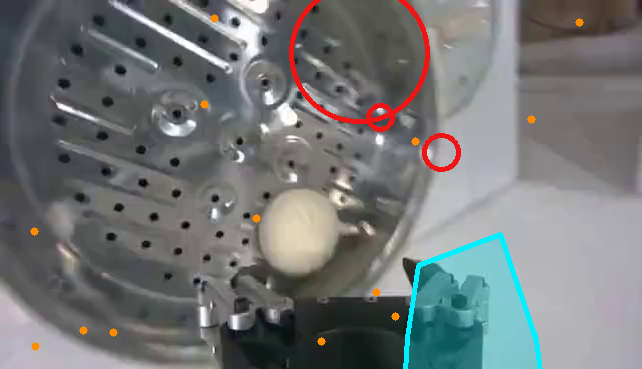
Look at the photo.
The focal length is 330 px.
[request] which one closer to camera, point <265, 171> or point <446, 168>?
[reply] I'd say point <265, 171>.
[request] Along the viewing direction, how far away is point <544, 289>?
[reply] It's about 17.8 inches away.
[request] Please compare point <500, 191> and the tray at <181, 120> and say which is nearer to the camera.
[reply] That's the tray at <181, 120>.
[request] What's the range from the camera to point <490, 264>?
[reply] Depth: 20.3 inches.
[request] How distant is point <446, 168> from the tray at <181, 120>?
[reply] approx 18.2 inches
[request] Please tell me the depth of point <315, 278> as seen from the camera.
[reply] About 11.0 inches from the camera.
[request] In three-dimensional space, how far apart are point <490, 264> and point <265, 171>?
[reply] Estimated: 16.4 inches.
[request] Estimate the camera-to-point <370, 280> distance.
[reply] 10.7 inches from the camera.
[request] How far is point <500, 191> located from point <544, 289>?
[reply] About 10.0 inches.
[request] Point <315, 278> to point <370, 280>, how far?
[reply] roughly 1.8 inches
